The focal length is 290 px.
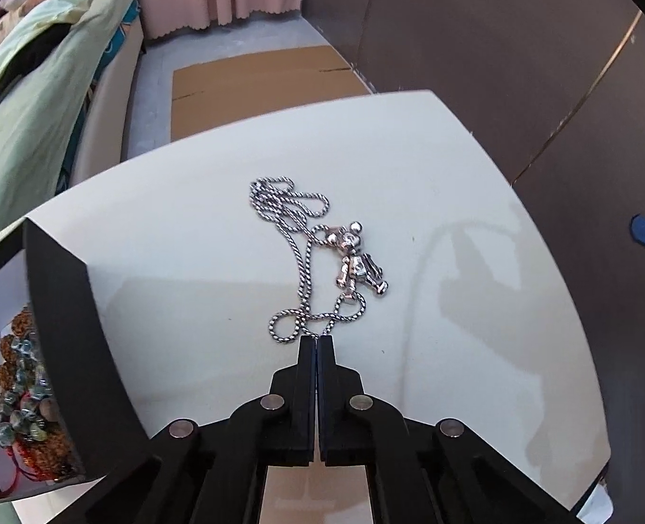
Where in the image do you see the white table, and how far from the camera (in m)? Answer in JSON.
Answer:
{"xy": [476, 318], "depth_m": 0.145}

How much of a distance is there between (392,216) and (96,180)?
0.203 m

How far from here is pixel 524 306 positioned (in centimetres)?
15.0

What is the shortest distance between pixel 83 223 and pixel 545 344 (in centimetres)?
30.8

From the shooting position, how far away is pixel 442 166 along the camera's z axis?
184mm

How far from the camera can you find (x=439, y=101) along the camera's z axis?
21.4cm

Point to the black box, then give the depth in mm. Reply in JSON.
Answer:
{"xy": [69, 318], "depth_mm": 93}

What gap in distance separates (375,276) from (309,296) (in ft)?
0.115

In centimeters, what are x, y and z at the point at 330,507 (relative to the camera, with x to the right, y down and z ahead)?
(0.5, 11.6, 10.2)

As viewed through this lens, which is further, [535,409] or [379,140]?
[379,140]

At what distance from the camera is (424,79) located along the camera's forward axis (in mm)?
638

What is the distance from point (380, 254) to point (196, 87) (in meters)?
1.038

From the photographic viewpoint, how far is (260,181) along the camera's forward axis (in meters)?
0.164

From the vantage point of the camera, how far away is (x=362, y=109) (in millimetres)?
198

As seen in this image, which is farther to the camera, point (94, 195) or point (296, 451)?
point (94, 195)

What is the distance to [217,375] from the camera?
0.404ft

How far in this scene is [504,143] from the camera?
48.8cm

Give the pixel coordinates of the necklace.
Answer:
(306, 262)

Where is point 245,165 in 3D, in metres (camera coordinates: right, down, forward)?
(-0.047, -0.060, 0.169)

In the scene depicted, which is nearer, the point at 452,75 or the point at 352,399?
the point at 352,399
